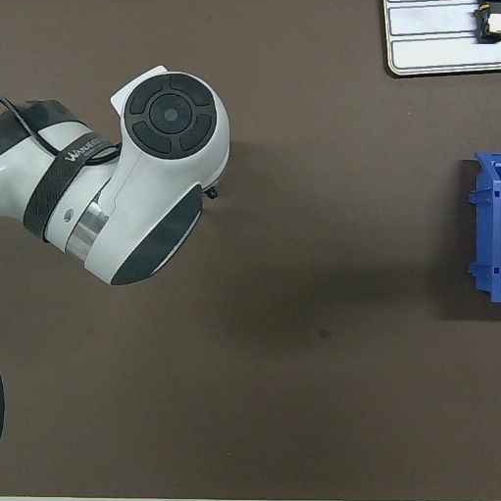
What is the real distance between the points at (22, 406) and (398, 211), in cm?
52.8
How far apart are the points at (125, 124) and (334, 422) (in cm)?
52.3
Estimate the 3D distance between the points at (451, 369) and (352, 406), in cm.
13.2
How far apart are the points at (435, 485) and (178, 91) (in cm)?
62.1
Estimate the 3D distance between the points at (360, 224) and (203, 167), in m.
0.389
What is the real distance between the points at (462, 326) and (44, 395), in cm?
52.7
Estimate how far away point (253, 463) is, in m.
0.820
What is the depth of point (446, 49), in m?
0.874
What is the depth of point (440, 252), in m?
0.844
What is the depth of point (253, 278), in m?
0.843
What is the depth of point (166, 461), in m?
0.818
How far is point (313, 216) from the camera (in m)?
0.848
